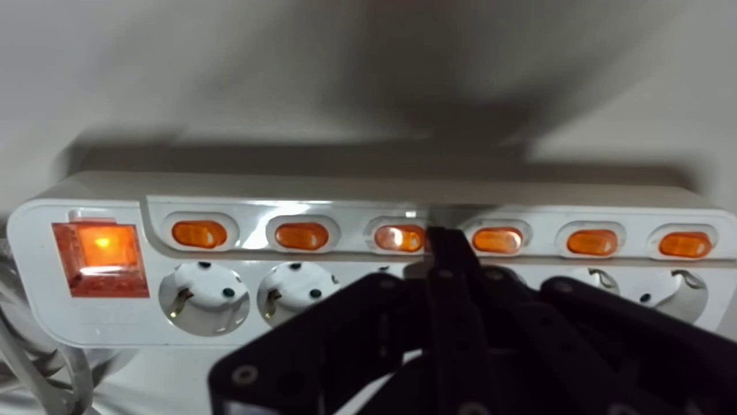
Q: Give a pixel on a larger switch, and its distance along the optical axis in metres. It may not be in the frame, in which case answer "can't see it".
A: (110, 245), 0.17 metres
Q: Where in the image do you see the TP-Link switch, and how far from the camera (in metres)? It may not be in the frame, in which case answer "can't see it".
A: can't see it
